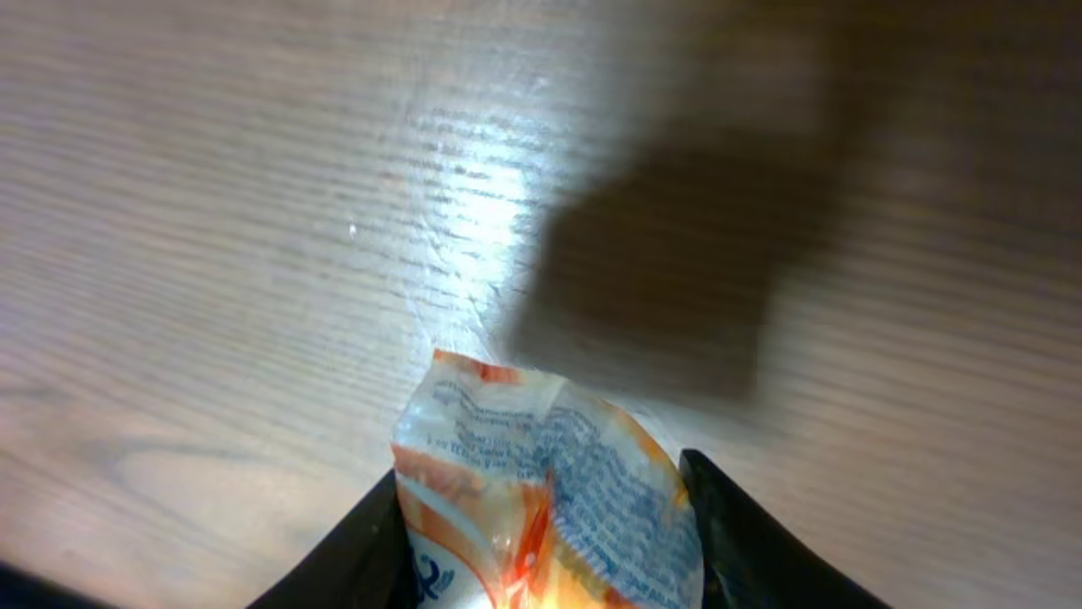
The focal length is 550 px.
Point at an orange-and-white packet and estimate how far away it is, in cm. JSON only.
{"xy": [546, 508], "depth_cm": 7.3}
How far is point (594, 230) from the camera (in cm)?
11.0
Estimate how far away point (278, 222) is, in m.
0.131
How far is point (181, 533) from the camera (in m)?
0.243
